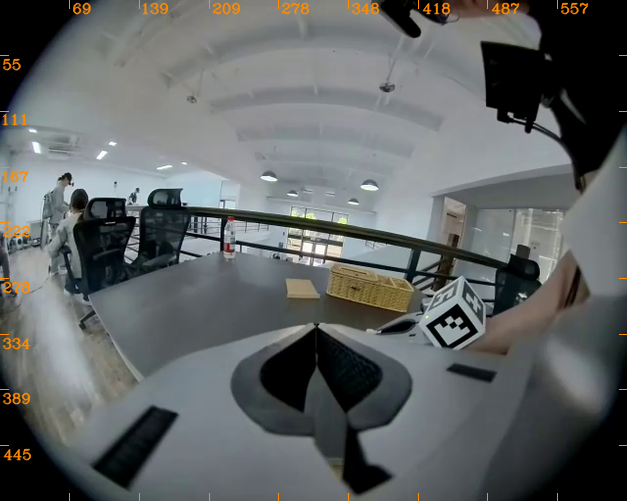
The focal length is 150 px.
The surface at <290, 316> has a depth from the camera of 38.1 centimetres.
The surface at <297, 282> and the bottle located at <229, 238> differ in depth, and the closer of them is the surface at <297, 282>.
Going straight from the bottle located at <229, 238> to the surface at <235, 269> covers 20.2 centimetres.
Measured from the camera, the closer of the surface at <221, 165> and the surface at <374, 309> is the surface at <374, 309>.
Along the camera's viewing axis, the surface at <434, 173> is 261.6 centimetres out.
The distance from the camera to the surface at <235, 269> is 62.9 centimetres.
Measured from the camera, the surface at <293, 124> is 335.1 centimetres away.
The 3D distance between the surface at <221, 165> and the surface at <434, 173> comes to 589.4 centimetres.
